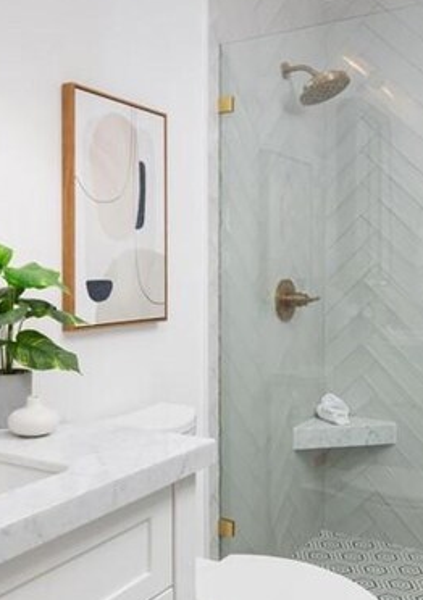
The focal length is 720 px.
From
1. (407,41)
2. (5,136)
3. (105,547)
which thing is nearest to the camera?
(105,547)

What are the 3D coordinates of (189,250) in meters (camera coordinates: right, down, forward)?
(-0.07, -0.15, 2.27)

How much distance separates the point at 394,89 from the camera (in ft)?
7.53

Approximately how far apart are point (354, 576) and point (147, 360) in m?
1.08

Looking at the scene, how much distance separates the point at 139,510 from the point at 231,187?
155 cm

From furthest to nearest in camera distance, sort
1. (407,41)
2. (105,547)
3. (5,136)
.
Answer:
(407,41) → (5,136) → (105,547)

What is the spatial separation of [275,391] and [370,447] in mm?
382

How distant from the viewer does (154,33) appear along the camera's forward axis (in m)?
2.10

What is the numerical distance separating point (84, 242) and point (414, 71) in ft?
3.88

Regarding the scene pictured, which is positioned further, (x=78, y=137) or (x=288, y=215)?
(x=288, y=215)

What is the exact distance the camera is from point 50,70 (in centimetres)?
173

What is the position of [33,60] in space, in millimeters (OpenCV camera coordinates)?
(-410, -550, 1679)

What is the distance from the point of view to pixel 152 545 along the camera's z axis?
1.12m

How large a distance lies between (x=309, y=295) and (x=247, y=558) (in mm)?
1011

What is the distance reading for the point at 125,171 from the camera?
195 centimetres

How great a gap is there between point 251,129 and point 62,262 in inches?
39.4

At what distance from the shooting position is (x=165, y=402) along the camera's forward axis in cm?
212

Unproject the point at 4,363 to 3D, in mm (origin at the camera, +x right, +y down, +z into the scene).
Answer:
(-406, 127, 1411)

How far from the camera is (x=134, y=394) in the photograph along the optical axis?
2.00 meters

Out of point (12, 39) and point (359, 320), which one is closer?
point (12, 39)

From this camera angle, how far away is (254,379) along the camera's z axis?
2.51 metres

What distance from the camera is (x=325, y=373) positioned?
2.57 meters
